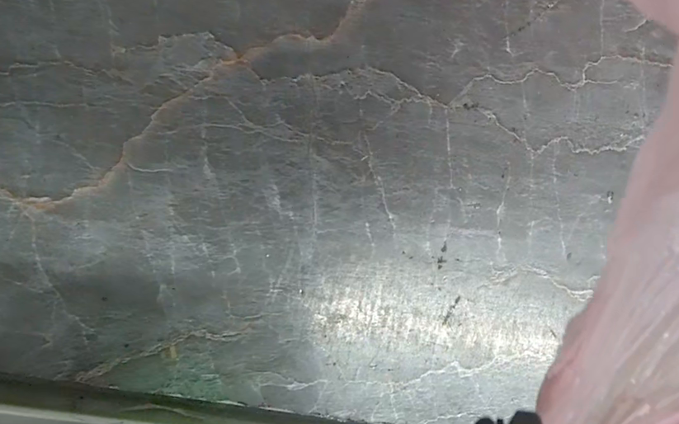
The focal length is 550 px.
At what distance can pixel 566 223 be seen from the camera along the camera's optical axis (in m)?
0.215

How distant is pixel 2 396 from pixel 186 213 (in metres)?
0.087

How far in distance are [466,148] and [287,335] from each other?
0.317 feet

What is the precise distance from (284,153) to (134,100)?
0.055 metres

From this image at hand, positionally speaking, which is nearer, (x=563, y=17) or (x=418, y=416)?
(x=563, y=17)

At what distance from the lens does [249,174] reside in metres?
0.229

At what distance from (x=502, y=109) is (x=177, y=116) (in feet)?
0.397

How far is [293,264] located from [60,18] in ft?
0.379

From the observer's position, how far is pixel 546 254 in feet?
0.715

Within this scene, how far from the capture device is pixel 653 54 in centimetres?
19.8

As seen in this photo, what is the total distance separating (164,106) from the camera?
22.9cm

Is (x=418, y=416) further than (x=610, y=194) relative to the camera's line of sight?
Yes

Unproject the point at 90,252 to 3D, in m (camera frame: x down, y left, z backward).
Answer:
(0.011, 0.084, -0.241)

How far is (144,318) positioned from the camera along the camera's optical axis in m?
0.243

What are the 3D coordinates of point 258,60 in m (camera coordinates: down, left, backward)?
(-0.054, 0.028, -0.221)

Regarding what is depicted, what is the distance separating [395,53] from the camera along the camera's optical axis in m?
0.214

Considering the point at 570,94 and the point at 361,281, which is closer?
the point at 570,94

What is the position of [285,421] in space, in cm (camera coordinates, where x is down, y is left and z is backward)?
(7.5, 1.7, -24.4)

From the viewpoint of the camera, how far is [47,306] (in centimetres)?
24.6

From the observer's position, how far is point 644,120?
20.3 centimetres
